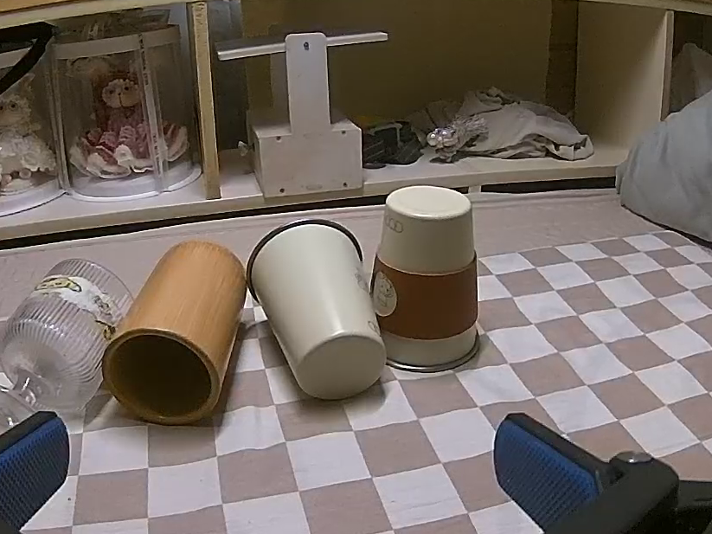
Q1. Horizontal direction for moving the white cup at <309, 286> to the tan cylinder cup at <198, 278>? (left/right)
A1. left

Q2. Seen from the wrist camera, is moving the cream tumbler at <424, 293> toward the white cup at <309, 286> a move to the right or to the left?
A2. left

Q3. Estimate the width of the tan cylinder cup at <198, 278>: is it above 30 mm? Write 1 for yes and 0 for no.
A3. 1

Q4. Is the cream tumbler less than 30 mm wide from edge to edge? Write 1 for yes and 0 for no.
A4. 0

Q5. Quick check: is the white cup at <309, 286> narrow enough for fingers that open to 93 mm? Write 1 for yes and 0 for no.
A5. 1

